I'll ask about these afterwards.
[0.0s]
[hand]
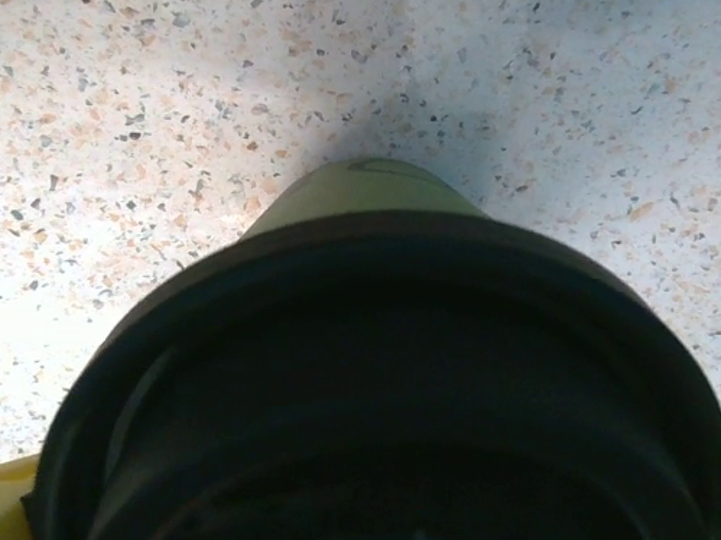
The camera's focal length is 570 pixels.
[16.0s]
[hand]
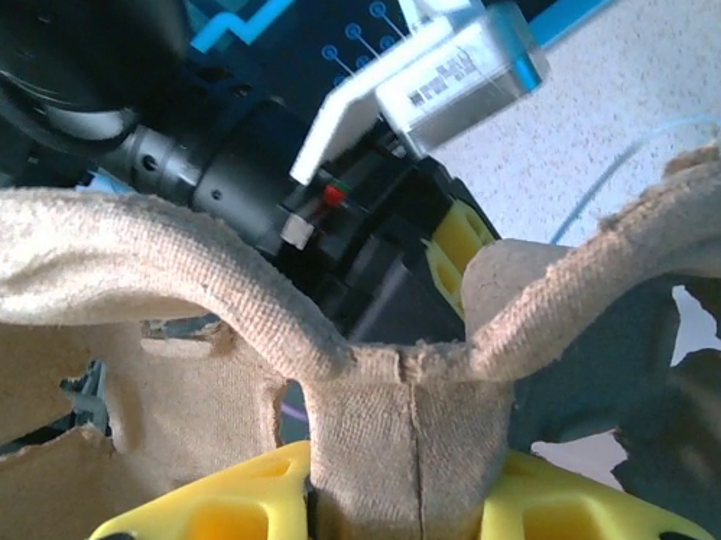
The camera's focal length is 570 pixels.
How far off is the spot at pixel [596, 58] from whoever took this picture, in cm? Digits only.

54.6

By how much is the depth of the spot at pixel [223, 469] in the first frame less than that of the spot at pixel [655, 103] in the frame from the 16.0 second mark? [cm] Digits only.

43.1

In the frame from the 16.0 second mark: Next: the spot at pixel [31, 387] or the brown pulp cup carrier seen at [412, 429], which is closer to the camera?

brown pulp cup carrier seen at [412, 429]

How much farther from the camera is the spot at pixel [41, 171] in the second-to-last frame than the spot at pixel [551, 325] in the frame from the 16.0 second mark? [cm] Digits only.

10.1

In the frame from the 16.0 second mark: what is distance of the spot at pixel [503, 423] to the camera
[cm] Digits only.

6.6

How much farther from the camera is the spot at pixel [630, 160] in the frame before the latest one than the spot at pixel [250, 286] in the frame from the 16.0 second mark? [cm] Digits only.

10.1

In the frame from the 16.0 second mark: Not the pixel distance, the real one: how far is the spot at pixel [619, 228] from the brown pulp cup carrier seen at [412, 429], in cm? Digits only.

3.2

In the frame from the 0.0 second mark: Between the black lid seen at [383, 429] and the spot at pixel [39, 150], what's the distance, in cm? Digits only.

15.1

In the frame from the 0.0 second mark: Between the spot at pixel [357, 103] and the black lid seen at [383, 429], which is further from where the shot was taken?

spot at pixel [357, 103]

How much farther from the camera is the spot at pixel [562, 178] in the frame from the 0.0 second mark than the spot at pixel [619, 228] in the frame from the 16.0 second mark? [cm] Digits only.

10.6

